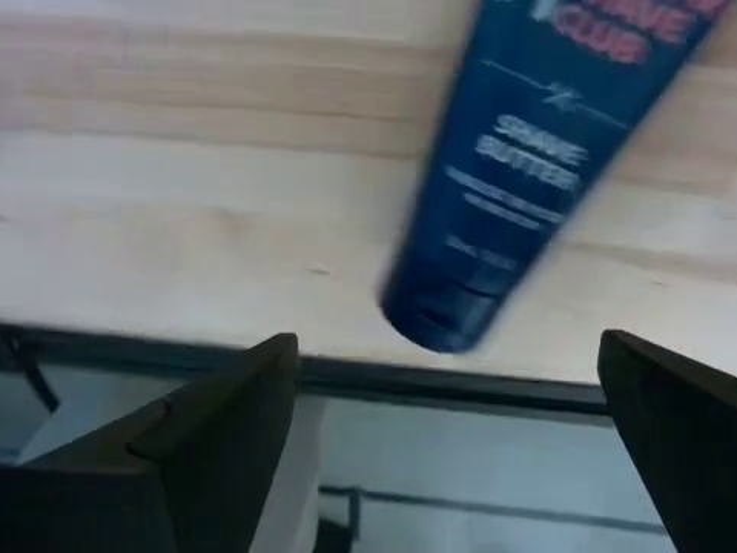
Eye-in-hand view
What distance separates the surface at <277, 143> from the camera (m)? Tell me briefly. It's about 0.119 meters away.
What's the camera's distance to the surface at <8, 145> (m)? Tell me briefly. Estimated at 0.132 meters.
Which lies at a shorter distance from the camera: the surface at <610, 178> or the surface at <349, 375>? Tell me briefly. The surface at <610, 178>, I think.
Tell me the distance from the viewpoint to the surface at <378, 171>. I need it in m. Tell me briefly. Close to 0.118 meters.
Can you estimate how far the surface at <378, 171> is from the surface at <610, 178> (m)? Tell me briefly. Estimated: 0.053 meters.
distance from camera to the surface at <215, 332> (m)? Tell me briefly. 0.163 meters.
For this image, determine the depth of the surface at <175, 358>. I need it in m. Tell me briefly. Its depth is about 0.175 meters.
